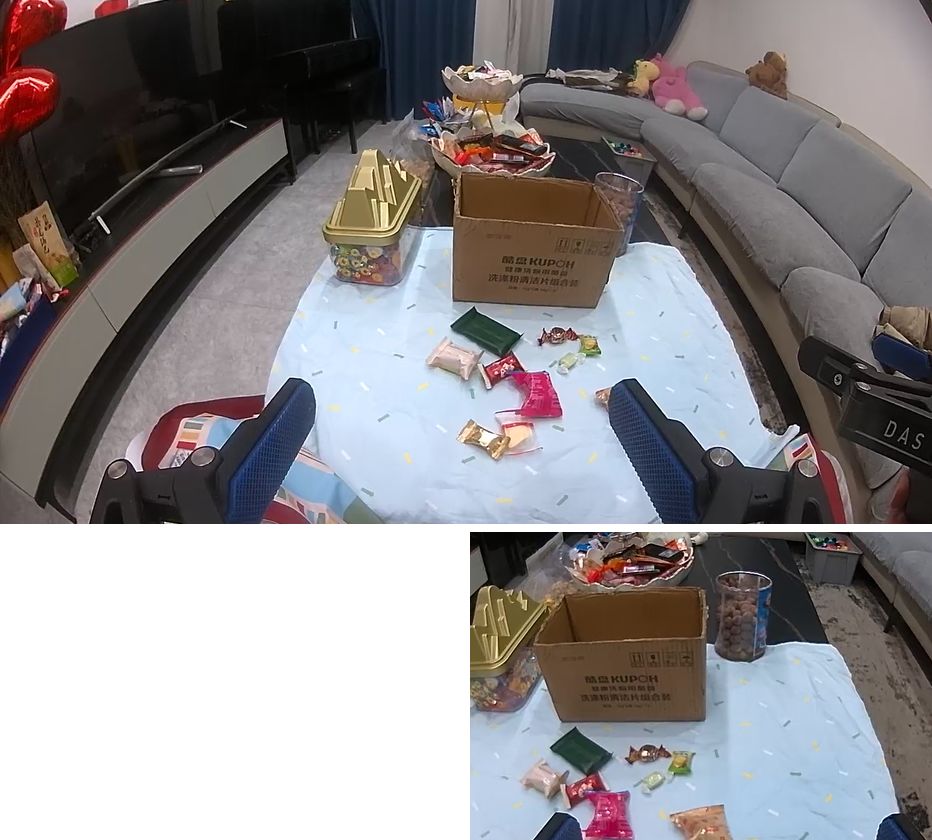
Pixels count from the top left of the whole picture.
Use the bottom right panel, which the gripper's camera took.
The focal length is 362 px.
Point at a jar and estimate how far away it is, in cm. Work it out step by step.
Location: (744, 624)
Edge pixels: (715, 616), (768, 617)
Apparent size = √((768 - 715)² + (617 - 616)²) = 53 px
Physical size ≈ 9.2 cm
Distance = focal length × physical size / apparent size = 362 × 9.2 / 53 = 62.8 cm
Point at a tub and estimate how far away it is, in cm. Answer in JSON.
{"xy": [499, 650], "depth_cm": 49.1}
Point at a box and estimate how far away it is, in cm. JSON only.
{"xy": [629, 670], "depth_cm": 46.4}
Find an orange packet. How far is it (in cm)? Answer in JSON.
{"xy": [707, 828], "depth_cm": 37.6}
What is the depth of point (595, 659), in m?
0.448
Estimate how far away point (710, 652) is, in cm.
66.7
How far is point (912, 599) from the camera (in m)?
1.230
